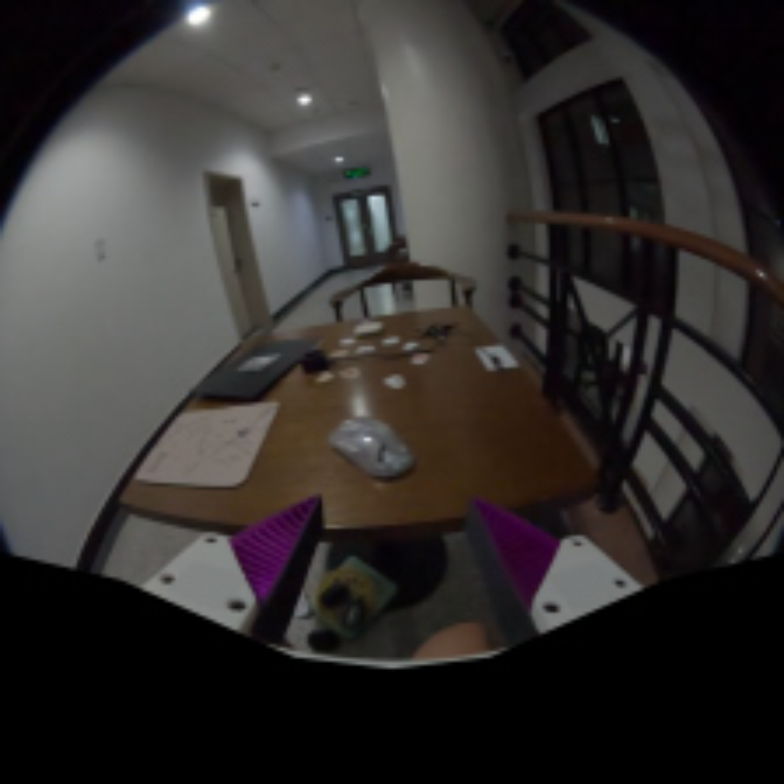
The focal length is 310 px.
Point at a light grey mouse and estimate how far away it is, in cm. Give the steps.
Position in the image: (376, 449)
Edge pixels: (357, 464), (389, 432)
Apparent size = √((389 − 357)² + (464 − 432)²) = 45 px
True size ≈ 5.6 cm
Distance from the camera = focal length × true size / apparent size = 310 × 5.6 / 45 = 38.6 cm
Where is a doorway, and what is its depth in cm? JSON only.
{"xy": [365, 222], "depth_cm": 620.8}
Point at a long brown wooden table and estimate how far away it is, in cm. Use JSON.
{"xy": [474, 439], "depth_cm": 38.8}
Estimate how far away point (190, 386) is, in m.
2.17
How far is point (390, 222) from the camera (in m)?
6.22
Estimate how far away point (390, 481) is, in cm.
34.5
